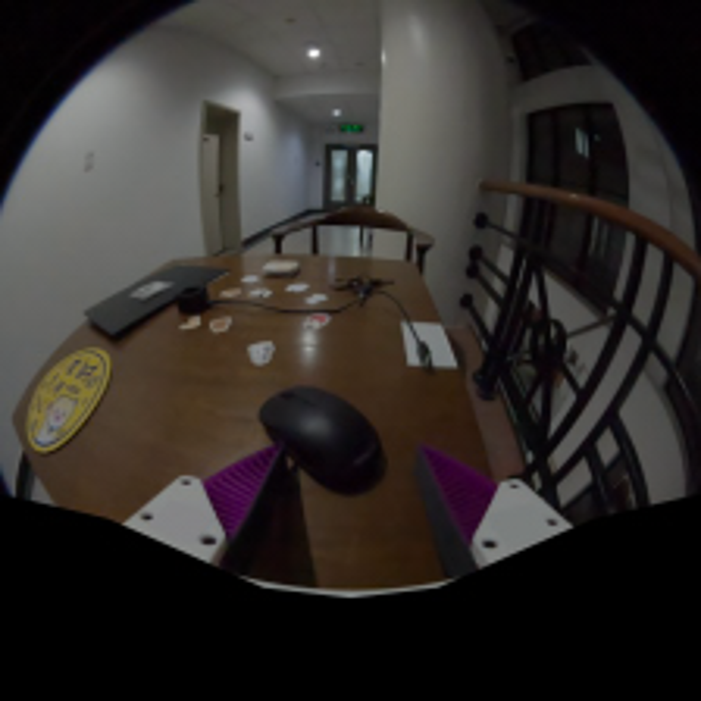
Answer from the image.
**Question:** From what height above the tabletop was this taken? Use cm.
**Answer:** 18.4 cm.

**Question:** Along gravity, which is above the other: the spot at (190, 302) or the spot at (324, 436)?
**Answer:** The spot at (324, 436).

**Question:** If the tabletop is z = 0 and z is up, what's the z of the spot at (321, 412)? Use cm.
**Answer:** 4.6 cm.

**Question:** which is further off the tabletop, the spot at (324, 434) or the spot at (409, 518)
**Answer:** The spot at (324, 434).

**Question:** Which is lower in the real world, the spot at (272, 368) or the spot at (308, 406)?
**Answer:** The spot at (272, 368).

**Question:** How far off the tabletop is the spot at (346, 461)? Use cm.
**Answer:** 3.3 cm.

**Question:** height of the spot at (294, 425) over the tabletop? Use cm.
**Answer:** 4.1 cm.

